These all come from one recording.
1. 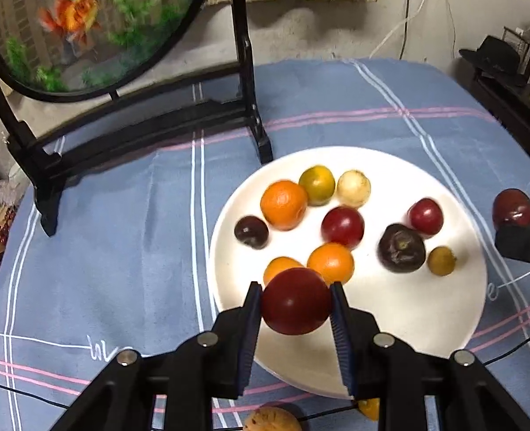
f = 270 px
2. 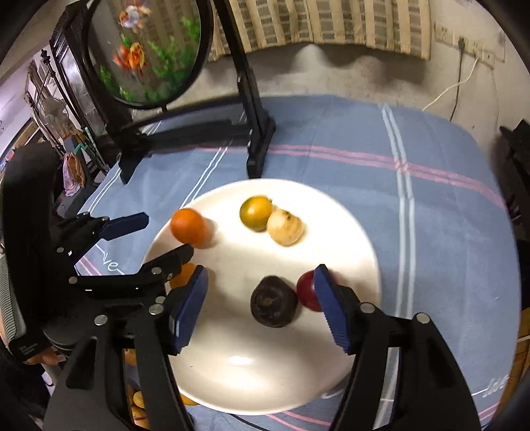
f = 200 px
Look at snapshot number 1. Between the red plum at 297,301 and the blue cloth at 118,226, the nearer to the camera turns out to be the red plum.
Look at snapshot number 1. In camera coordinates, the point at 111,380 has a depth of 5.7 centimetres.
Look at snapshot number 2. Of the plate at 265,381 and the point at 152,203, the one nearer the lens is the plate at 265,381.
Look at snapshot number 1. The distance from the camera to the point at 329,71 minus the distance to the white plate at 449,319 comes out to 25.5 centimetres.
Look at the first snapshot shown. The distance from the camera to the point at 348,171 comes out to 26.2 centimetres.
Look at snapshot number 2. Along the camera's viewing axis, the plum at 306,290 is 16.0 centimetres out.
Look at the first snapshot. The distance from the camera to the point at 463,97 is 39.5 centimetres.
